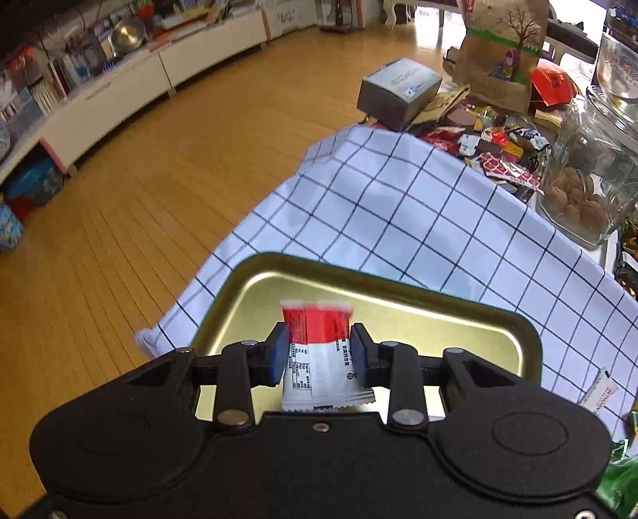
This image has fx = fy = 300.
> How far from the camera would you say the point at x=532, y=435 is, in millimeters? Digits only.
44
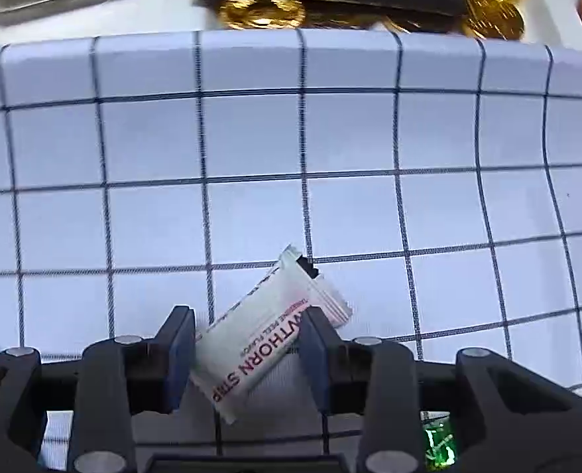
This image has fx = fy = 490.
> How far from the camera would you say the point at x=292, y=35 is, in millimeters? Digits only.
183
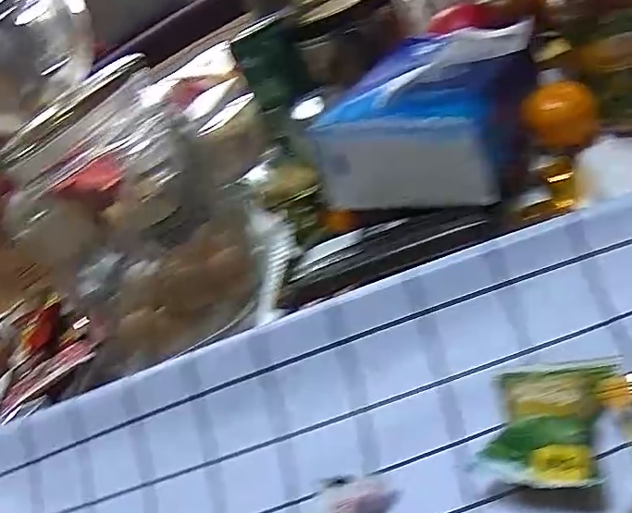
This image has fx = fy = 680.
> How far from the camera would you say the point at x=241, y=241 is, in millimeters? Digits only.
450
